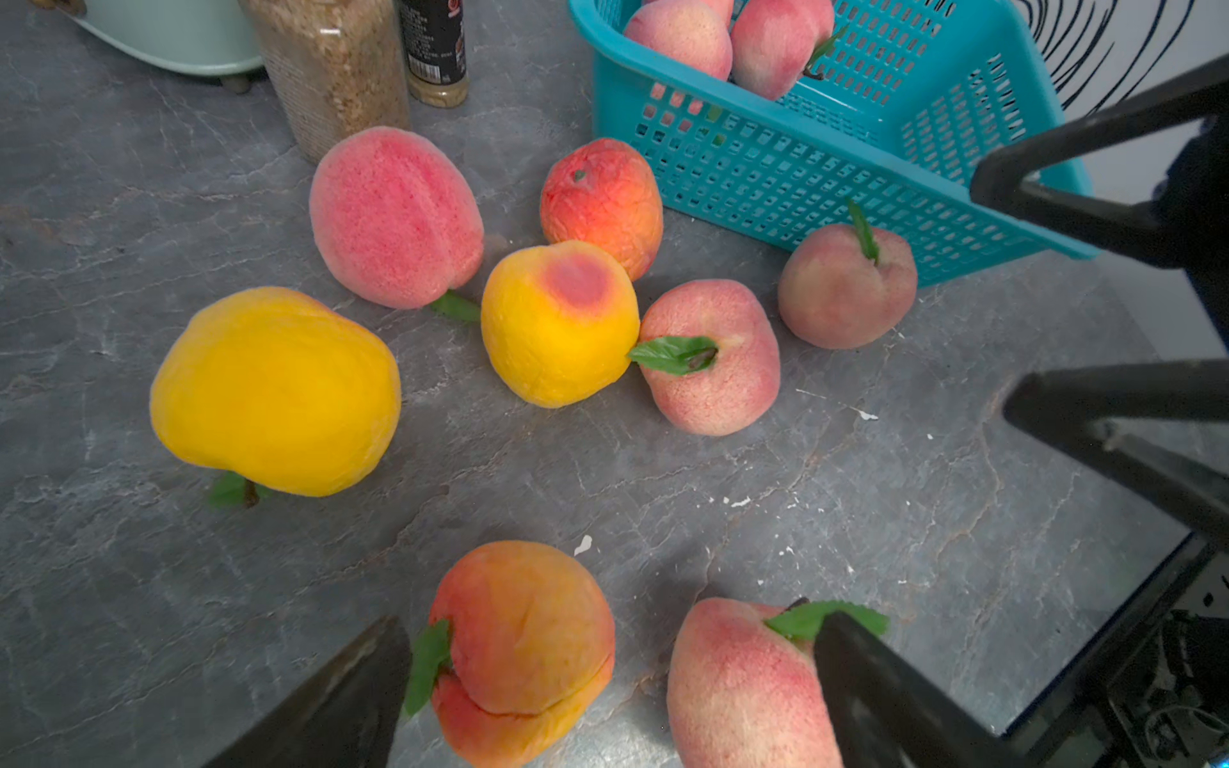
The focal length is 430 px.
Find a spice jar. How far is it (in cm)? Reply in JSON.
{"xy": [330, 43], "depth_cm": 18.1}
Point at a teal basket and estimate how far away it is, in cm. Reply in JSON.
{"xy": [936, 89], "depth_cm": 39.5}
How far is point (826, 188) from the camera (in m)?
0.26
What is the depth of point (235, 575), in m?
0.18
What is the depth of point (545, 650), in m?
0.14
